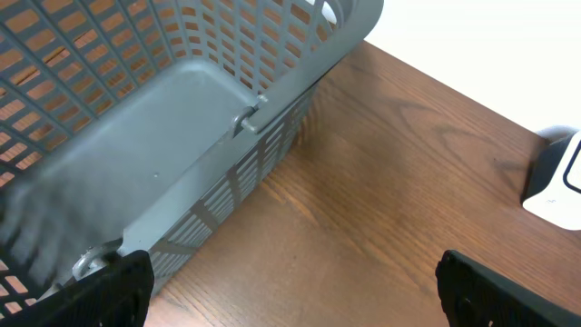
**Question:** Estimate the camera's range to the surface at [99, 51]. In centimetres, please. Round it. Answer in a sentence.
**Answer:** Looking through the camera, the surface at [99, 51] is about 36 cm away.

**Question:** how far away is the surface at [247, 206] from the camera in this shot
In centimetres, please. Round it. Answer in a sentence.
**Answer:** The scene depth at the surface at [247, 206] is 42 cm.

**Question:** How far is the surface at [8, 230] to the surface at [247, 206]? In centimetres, please. Round it. Answer in a sentence.
**Answer:** In the real scene, the surface at [8, 230] and the surface at [247, 206] are separated by 29 cm, point to point.

